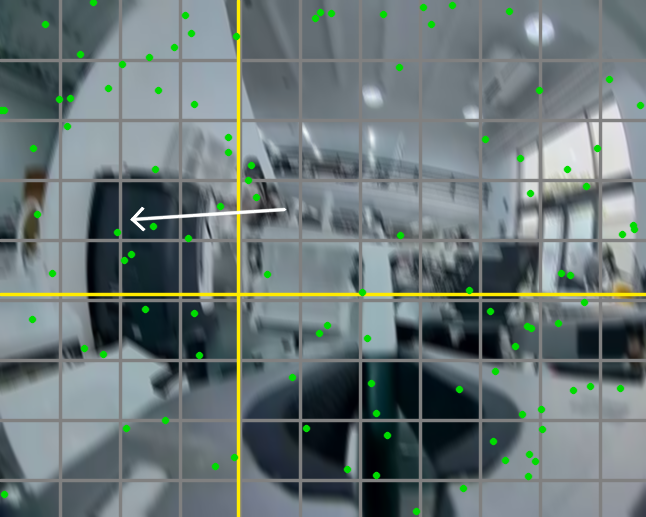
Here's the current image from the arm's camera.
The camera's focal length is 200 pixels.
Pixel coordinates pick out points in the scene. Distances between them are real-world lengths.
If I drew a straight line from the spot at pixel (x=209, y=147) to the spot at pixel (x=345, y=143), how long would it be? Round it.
About 4.6 m apart.
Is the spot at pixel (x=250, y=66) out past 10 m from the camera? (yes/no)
no
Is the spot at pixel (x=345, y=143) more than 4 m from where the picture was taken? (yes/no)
yes
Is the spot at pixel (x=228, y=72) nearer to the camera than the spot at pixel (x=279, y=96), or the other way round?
The closer one is the spot at pixel (x=228, y=72).
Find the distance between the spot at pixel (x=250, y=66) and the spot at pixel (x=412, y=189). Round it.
About 5.9 m.
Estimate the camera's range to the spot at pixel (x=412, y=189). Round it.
Around 5.0 m.
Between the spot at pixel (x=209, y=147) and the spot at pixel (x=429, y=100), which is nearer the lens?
The spot at pixel (x=209, y=147) is nearer the lens.
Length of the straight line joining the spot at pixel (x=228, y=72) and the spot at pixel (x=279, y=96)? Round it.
Roughly 3.7 m.
